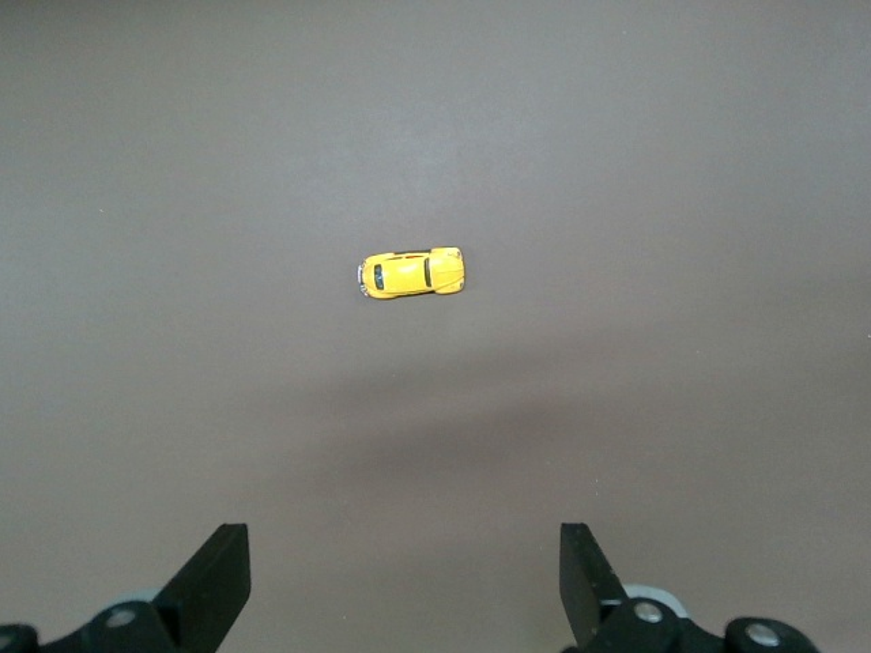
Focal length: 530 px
| the yellow beetle car from fingertips, gripper axes | left: 4.2 cm, then up: 8.7 cm, then forward: 37.8 cm |
